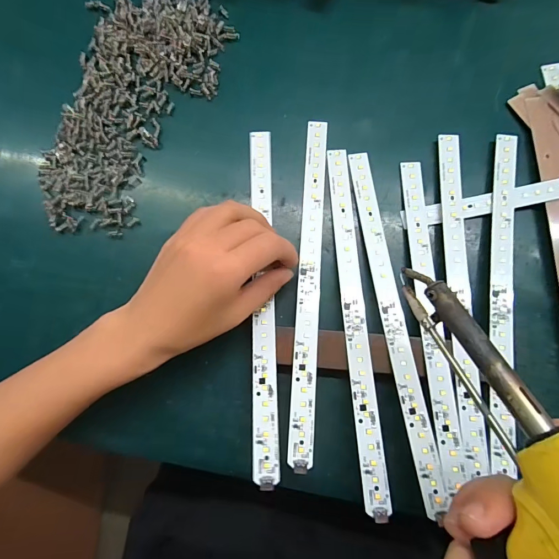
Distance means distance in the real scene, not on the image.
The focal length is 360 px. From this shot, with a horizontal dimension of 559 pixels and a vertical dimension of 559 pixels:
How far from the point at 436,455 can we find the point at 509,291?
0.454 ft

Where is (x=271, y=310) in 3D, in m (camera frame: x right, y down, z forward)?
(-0.006, 0.025, 0.284)

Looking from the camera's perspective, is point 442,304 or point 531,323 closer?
point 442,304

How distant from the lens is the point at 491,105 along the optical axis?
0.328 meters

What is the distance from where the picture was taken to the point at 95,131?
326mm

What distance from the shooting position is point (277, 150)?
0.324 meters

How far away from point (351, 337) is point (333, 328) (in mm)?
15

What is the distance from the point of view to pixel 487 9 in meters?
0.348

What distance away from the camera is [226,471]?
0.277 m

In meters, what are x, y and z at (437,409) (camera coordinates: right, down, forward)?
(0.114, 0.094, 0.260)

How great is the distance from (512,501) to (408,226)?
8.01 inches

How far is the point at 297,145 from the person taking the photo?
324mm

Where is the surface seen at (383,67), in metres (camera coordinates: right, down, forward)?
(0.098, -0.198, 0.338)

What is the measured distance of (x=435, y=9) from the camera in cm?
34.7

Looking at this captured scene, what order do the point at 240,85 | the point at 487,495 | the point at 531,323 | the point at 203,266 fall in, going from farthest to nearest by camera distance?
the point at 240,85 > the point at 531,323 > the point at 203,266 > the point at 487,495

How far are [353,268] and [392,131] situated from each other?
13.5 centimetres

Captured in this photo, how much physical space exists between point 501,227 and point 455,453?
0.181 m

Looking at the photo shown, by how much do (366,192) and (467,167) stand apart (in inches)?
3.59

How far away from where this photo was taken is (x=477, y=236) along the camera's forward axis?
0.306 m

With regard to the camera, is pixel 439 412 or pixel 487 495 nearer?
pixel 487 495

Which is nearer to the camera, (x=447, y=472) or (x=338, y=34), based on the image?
(x=447, y=472)

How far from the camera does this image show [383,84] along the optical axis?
0.335 metres

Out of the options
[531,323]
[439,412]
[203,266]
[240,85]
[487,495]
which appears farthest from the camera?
[240,85]
